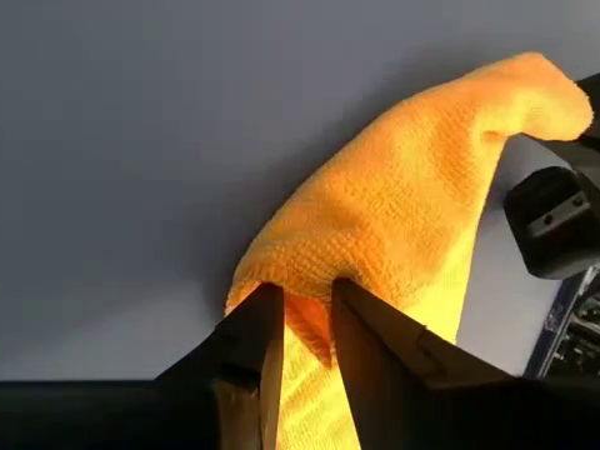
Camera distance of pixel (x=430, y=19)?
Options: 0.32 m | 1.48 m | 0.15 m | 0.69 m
0.15 m

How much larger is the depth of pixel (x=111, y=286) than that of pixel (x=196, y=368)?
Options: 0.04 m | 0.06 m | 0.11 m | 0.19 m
0.04 m

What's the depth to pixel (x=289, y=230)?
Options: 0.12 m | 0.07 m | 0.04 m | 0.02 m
0.12 m

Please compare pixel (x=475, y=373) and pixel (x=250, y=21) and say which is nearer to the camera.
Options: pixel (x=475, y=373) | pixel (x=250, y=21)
pixel (x=475, y=373)

